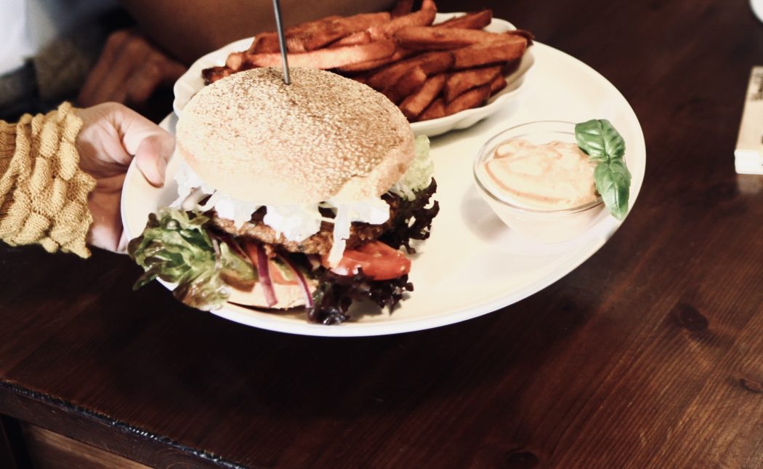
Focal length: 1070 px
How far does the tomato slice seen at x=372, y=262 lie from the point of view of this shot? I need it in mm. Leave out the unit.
552
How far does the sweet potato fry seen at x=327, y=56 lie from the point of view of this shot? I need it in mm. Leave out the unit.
690
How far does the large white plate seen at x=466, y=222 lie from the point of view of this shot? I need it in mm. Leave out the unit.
633
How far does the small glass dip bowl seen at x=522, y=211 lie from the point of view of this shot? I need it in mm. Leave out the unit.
586
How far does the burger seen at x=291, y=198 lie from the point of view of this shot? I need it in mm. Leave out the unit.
539
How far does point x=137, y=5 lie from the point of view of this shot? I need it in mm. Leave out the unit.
754
